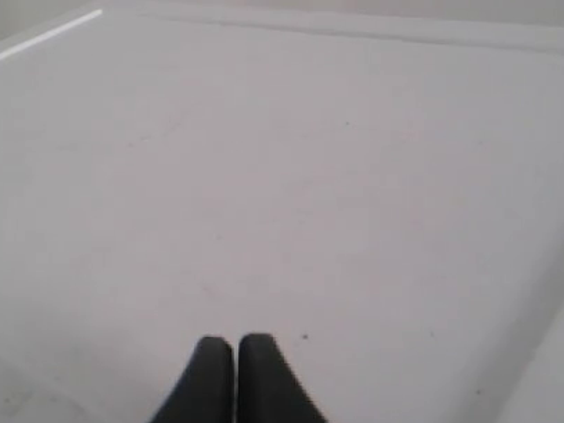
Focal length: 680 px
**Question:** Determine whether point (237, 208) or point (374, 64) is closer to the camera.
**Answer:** point (237, 208)

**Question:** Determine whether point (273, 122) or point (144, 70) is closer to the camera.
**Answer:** point (273, 122)

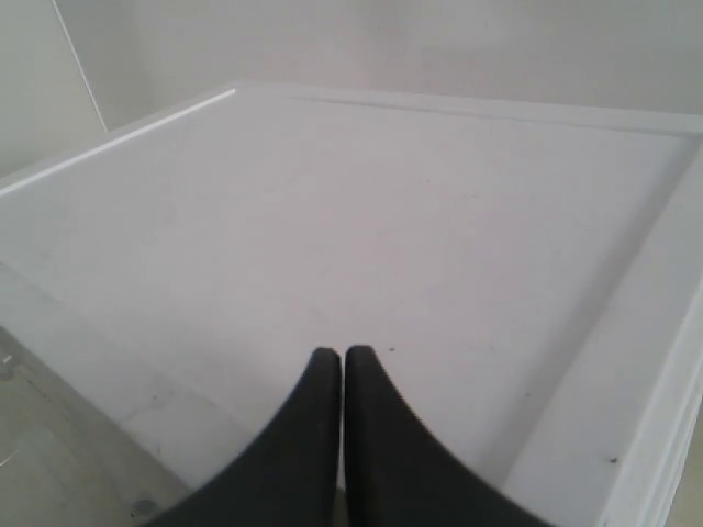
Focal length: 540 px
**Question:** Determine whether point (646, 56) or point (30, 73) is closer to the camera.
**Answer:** point (646, 56)

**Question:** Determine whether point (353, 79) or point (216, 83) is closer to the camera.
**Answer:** point (353, 79)

